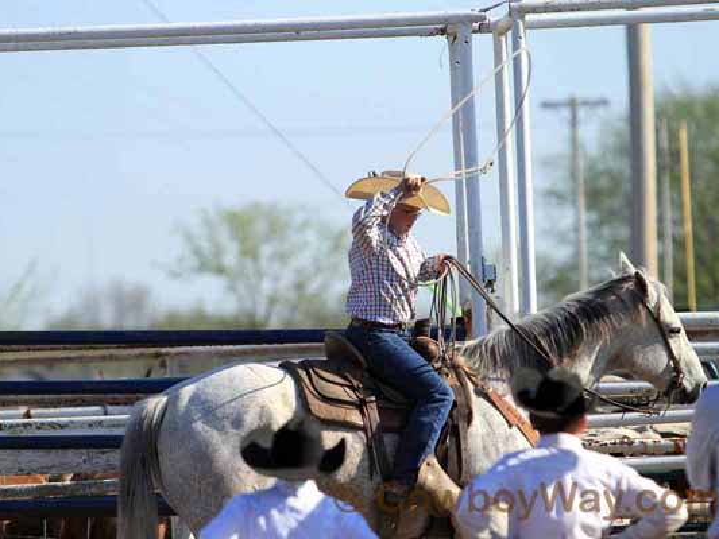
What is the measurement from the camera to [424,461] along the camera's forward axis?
13430 mm

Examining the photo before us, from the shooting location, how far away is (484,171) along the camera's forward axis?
15.9 metres

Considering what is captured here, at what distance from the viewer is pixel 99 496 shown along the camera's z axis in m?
17.1

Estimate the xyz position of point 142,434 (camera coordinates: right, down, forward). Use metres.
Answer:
(-1.05, 0.80, 12.89)

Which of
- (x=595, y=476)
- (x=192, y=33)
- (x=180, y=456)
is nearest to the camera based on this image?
(x=595, y=476)

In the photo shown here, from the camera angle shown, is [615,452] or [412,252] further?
[615,452]

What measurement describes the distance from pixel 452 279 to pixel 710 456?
14.7 feet

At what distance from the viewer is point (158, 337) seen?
53.3 feet

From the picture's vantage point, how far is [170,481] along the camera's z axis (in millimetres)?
12866

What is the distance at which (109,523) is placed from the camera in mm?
19155

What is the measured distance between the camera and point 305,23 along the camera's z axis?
631 inches

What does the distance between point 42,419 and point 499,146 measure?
15.7ft

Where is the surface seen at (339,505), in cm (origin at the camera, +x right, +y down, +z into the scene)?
(-7, 87, 978)

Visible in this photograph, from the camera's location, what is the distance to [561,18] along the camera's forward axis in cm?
1699

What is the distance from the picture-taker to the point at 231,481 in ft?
41.8

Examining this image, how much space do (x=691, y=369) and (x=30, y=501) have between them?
13.3ft

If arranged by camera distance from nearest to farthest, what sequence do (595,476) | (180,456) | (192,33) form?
1. (595,476)
2. (180,456)
3. (192,33)

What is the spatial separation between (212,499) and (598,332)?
296cm

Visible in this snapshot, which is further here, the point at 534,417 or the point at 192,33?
the point at 192,33

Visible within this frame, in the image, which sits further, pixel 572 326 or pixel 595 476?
pixel 572 326

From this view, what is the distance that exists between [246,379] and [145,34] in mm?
3517

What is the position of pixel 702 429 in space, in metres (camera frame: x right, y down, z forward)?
(1.32, 0.62, 10.30)

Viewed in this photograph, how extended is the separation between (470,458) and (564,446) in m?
4.20
